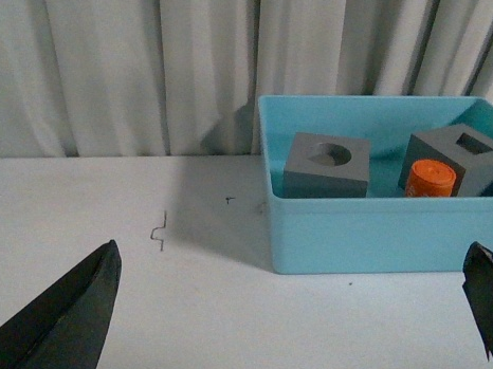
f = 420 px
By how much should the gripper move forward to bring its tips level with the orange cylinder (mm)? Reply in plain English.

300 mm more.

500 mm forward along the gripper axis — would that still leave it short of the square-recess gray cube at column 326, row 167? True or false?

False

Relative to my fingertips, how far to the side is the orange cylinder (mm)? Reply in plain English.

Best guess: 191 mm to the right.

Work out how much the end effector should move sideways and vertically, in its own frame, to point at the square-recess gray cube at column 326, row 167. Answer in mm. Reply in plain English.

Go 76 mm to the right and 159 mm down.

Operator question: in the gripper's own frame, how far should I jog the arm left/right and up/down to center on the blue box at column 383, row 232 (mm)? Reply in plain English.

To center the blue box at column 383, row 232 on the tool axis, the gripper moves 123 mm to the right and 192 mm down.

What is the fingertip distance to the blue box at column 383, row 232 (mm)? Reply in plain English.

328 mm away.

